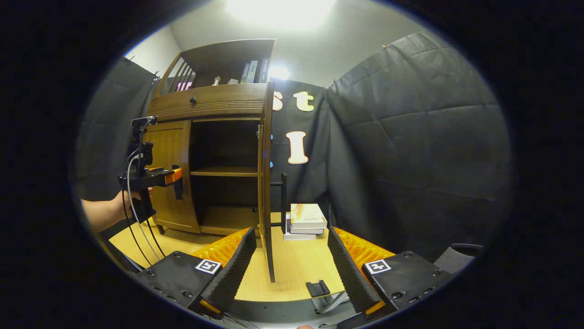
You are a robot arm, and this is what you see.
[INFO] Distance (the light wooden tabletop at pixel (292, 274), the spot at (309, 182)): 38.5 inches
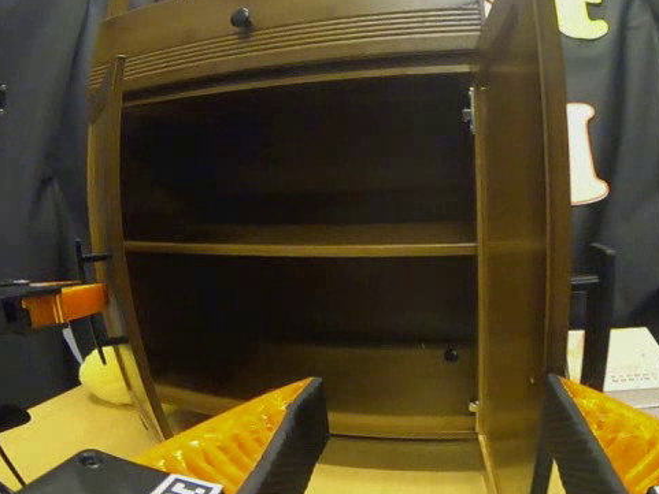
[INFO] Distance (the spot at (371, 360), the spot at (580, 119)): 36.2 inches
